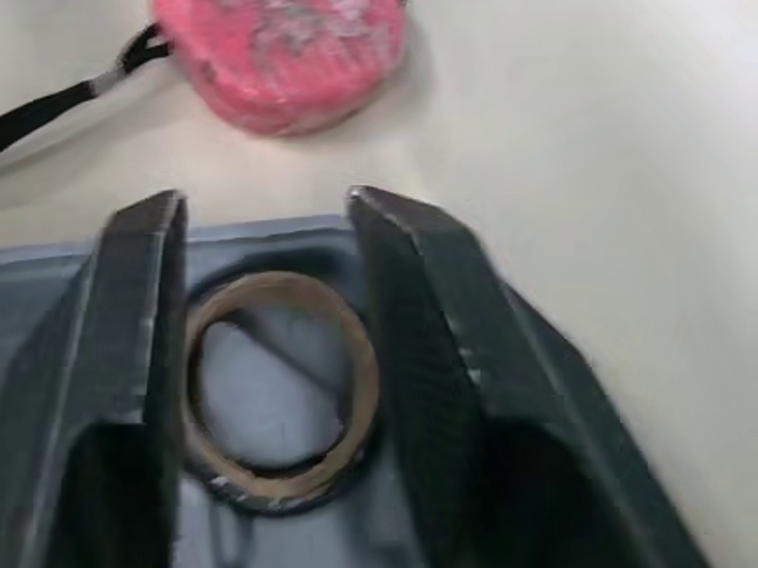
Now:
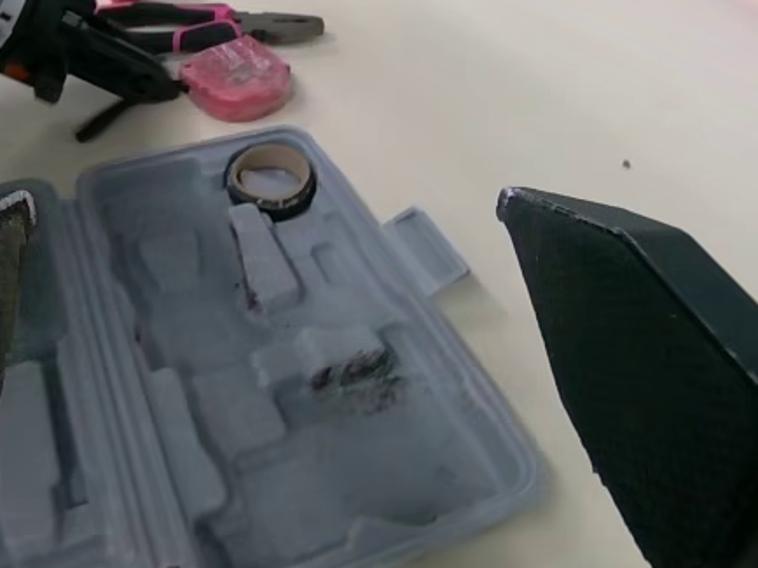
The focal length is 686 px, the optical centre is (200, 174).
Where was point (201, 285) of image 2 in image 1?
out of view
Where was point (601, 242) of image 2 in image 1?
on the gripper
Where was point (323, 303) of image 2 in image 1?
out of view
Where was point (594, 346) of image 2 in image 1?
on the gripper
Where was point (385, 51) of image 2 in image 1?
out of view
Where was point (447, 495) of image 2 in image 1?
out of view
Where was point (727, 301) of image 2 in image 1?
on the gripper
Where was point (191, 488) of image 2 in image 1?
out of view
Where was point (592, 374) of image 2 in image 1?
on the gripper
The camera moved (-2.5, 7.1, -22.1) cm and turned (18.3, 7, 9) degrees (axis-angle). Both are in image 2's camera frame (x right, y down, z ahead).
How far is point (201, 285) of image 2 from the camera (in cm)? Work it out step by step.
Match in image 1: out of view, so can't triangulate
Depth ≈ 28.5 cm
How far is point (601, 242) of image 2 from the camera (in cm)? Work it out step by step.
Match in image 1: it moves with the camera, so can't triangulate
Depth ≈ 7.6 cm
